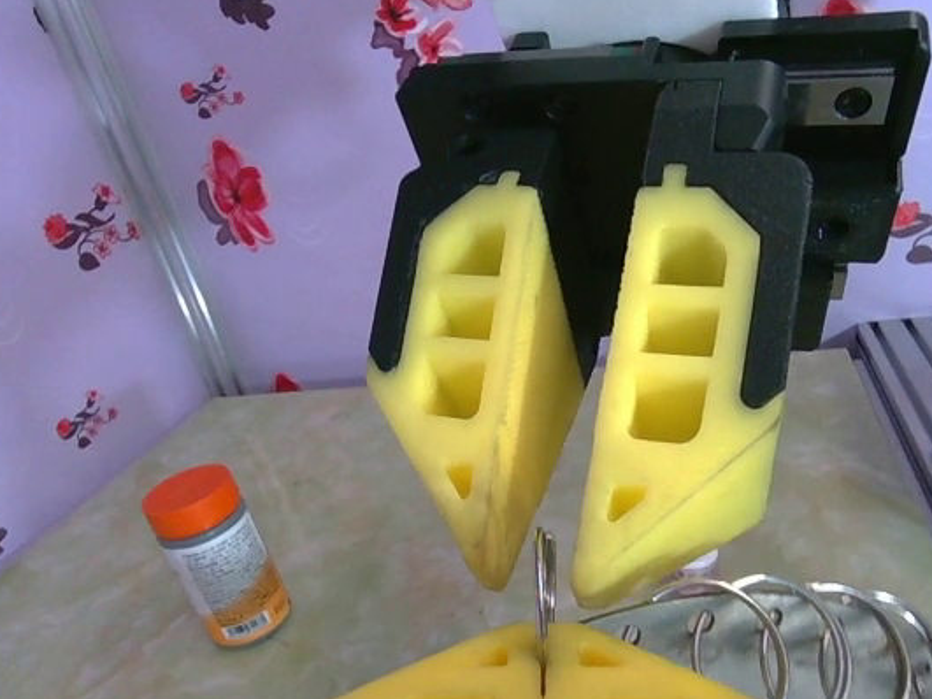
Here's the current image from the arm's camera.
Question for the scene: gripper goes 100 mm ahead in its facing direction — is the orange-capped bottle at (220, 550) still beyond it? (Y/N)
(Use "missing" if it's out of view.)
Y
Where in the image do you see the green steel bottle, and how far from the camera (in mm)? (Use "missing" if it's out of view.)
missing
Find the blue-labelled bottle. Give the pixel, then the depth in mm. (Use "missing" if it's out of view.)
missing
